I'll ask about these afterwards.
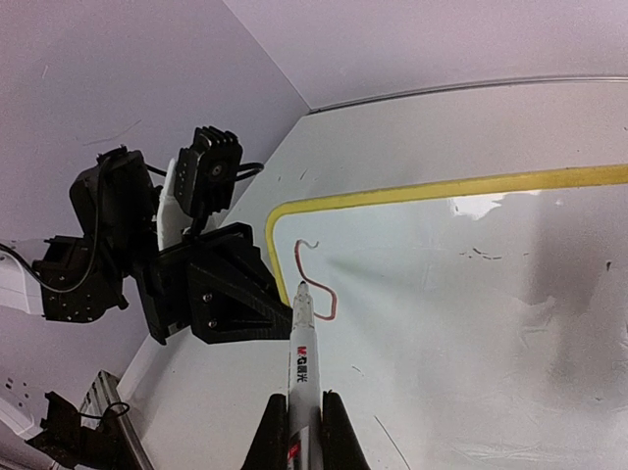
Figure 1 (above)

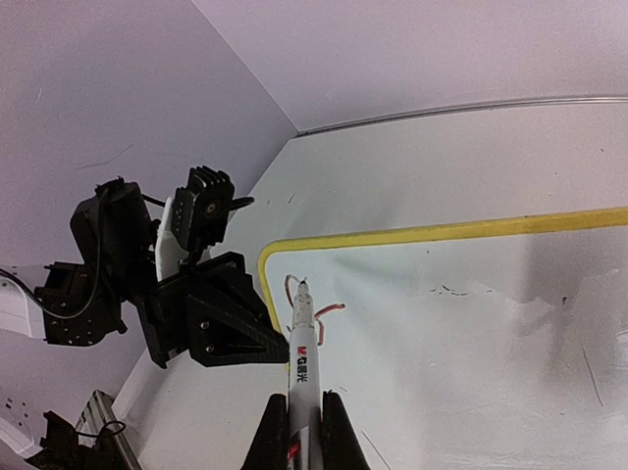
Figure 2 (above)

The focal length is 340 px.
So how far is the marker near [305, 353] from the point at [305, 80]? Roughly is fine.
Looks like 0.68 m.

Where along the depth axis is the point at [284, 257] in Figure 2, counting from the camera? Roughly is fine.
It's 0.18 m away.

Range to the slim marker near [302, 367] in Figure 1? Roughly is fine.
It's roughly 0.10 m from the lens.

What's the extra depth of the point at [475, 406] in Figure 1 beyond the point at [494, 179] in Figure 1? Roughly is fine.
Close to 0.03 m.

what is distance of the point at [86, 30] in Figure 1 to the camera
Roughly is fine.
I'd say 0.44 m.

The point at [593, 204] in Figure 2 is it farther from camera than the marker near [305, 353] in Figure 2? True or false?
True.

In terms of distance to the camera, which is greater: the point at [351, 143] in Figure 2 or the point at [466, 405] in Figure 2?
The point at [351, 143] in Figure 2 sits farther back.

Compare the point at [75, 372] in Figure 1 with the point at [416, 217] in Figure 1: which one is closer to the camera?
Looks like the point at [416, 217] in Figure 1.

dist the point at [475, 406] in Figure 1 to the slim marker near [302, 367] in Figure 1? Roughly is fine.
roughly 0.09 m

